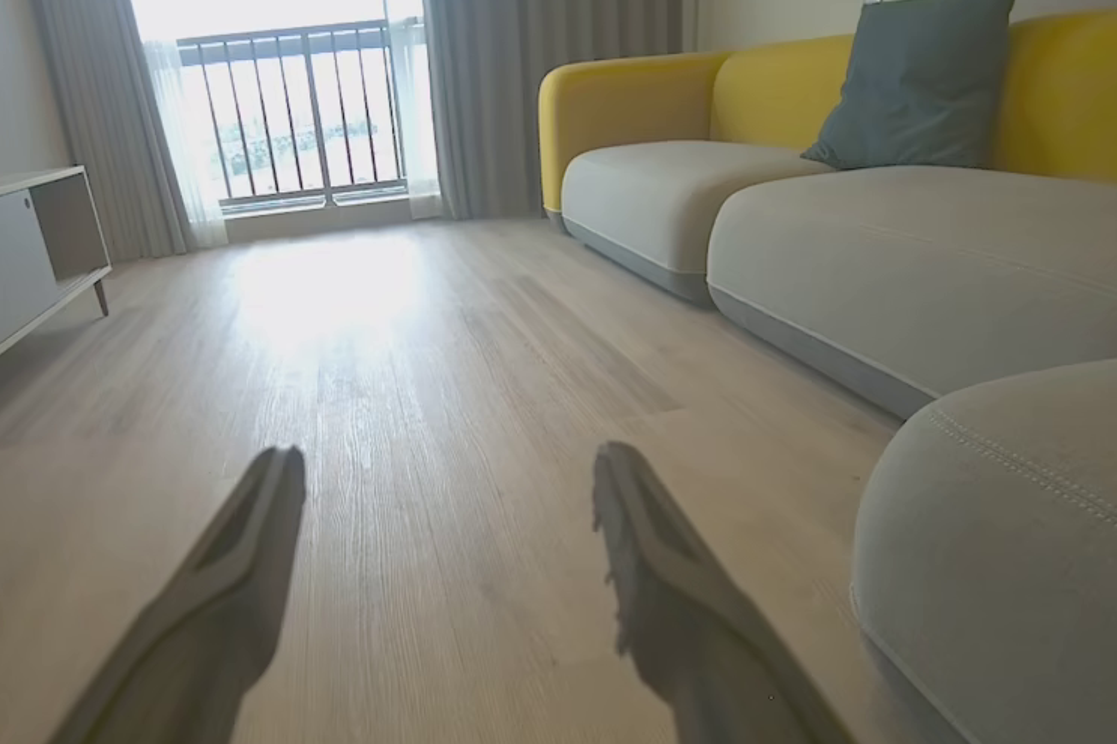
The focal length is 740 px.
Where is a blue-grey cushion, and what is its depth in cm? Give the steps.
Location: (913, 119)
Edges: (853, 49), (1001, 81)
Apparent size = √((1001 - 853)² + (81 - 49)²) = 151 px
Actual size ≈ 35.0 cm
Depth = focal length × actual size / apparent size = 740 × 35.0 / 151 = 171.5 cm
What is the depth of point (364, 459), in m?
1.338
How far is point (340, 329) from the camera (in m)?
2.072
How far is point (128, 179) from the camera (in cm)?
321.5
